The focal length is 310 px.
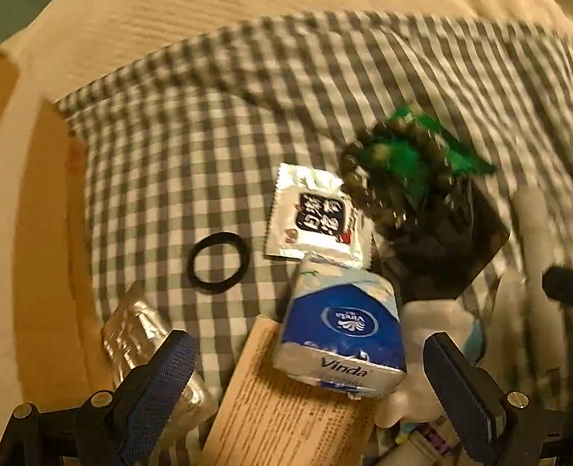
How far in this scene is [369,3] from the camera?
0.750ft

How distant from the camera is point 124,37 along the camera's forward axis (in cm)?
24.6

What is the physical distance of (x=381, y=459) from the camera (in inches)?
5.14

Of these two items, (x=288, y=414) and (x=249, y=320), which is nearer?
(x=288, y=414)

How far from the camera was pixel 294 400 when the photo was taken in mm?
124

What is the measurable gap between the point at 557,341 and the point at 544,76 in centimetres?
22.3

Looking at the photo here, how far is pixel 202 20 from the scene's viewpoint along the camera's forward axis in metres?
0.24

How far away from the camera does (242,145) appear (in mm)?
210

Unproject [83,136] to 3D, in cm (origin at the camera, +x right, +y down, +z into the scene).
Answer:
(-19.4, -9.3, 24.3)

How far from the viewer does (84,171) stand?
0.23 m

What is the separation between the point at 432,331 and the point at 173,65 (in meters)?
0.27

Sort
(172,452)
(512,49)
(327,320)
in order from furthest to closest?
(512,49) → (172,452) → (327,320)

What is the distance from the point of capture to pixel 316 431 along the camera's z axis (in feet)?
0.39

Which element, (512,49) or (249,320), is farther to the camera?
(512,49)

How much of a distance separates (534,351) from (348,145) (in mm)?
178

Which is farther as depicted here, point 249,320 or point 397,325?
point 249,320

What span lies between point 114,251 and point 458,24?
0.35m

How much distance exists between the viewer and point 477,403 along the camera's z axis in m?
0.06

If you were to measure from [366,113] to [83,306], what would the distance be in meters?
0.23

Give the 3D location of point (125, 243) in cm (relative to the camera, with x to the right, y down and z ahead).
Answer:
(-11.2, 0.6, 19.7)

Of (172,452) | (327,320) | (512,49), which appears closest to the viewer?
(327,320)

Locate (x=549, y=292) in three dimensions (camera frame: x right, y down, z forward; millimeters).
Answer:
(121, 26, 105)

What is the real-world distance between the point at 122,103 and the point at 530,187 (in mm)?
337
